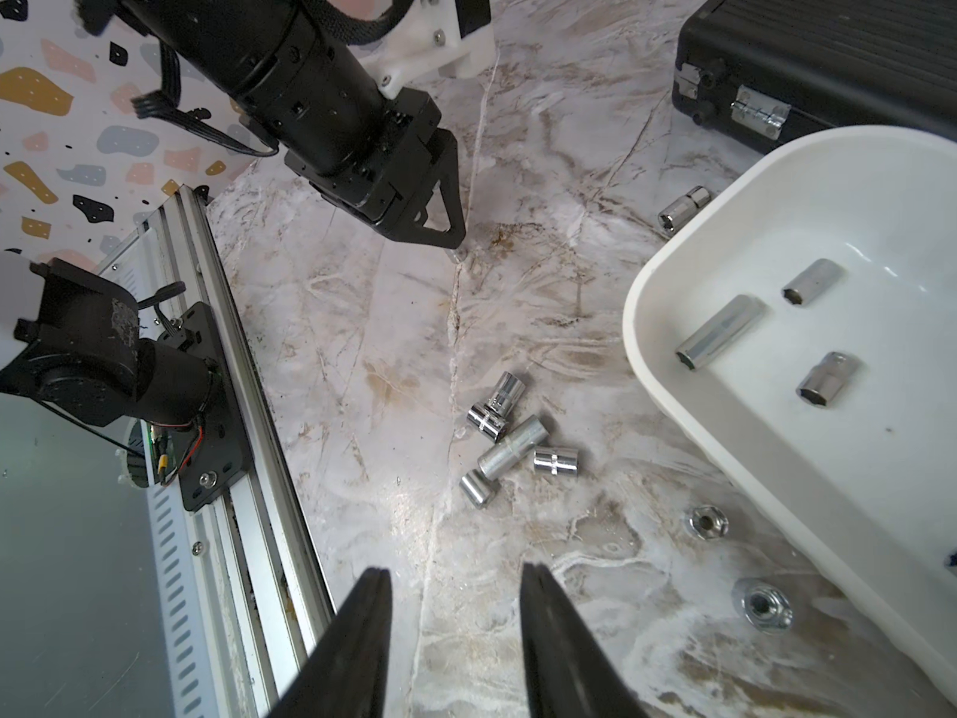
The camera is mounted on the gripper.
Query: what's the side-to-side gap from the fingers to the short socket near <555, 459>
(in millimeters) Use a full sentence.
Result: Compared with the fingertips, the short socket near <555, 459> sits off to the side by 58 millimeters right.
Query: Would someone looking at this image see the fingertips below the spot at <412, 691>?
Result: No.
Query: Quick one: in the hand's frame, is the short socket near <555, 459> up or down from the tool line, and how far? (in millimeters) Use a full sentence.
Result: The TCP, moving up or down in the end effector's frame to center on the short socket near <555, 459>, needs to go 72 millimeters down.
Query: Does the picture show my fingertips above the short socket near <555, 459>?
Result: No.
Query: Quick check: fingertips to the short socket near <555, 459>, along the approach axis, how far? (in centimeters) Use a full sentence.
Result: The approach depth from the fingertips to the short socket near <555, 459> is about 12.9 centimeters.
